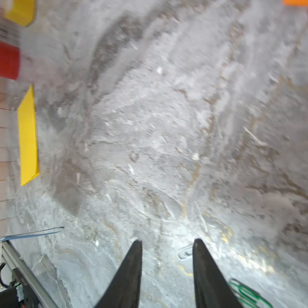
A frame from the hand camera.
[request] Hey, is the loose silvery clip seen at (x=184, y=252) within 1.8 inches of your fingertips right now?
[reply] No
